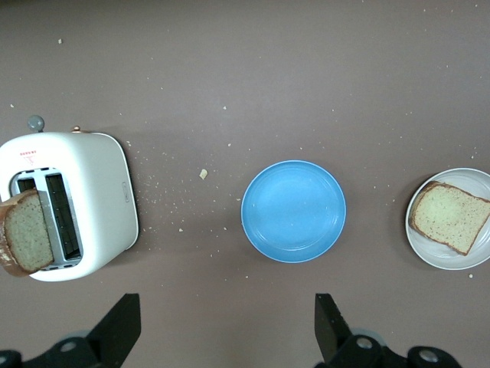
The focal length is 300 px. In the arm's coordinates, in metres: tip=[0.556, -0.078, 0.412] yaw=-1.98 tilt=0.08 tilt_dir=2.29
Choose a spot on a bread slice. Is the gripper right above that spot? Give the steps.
Bread slice: at (26, 252)
Going straight down, the gripper lands at: (249, 186)
Gap right in the picture: about -0.292 m
Gap up in the picture: about -0.054 m
Picture right, in the arm's axes = (cos(yaw), sin(yaw)) = (cos(-1.98), sin(-1.98)) = (-0.398, -0.917)
Picture up, in the arm's axes = (-sin(yaw), cos(yaw)) = (0.917, -0.398)
Move = gap right * picture right + gap up * picture up = -0.292 * (-0.398, -0.917) + (-0.054) * (0.917, -0.398) = (0.067, 0.289) m
Target = tip + move = (0.556, -0.078) + (0.067, 0.289) = (0.623, 0.211) m
Length of the move = sqrt(0.067^2 + 0.289^2) = 0.297 m
Lined up (within 0.02 m)? 0.297 >= 0.02, so no
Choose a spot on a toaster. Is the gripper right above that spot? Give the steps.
Toaster: at (77, 170)
Going straight down, the gripper lands at: (249, 186)
Gap right in the picture: about -0.241 m
Gap up in the picture: about 0.049 m
Picture right, in the arm's axes = (cos(yaw), sin(yaw)) = (cos(-1.98), sin(-1.98)) = (-0.398, -0.917)
Picture up, in the arm's axes = (-sin(yaw), cos(yaw)) = (0.917, -0.398)
Move = gap right * picture right + gap up * picture up = -0.241 * (-0.398, -0.917) + 0.049 * (0.917, -0.398) = (0.141, 0.201) m
Target = tip + move = (0.556, -0.078) + (0.141, 0.201) = (0.697, 0.123) m
Length of the move = sqrt(0.141^2 + 0.201^2) = 0.246 m
Lined up (within 0.02 m)? 0.246 >= 0.02, so no
